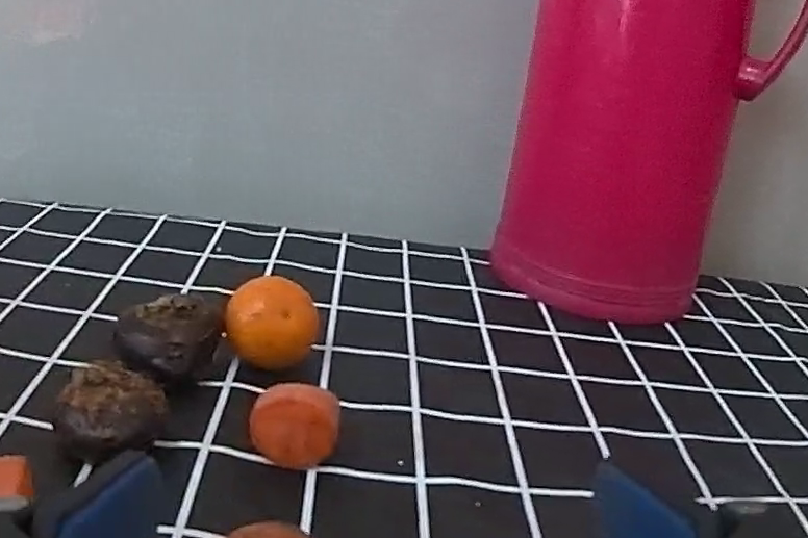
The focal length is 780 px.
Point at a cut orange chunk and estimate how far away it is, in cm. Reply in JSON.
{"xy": [297, 425], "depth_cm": 25.7}
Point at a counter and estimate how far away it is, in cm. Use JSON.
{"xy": [713, 428], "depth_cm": 32.9}
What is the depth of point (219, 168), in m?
0.510
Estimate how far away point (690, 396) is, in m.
0.352
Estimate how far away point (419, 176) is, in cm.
51.5
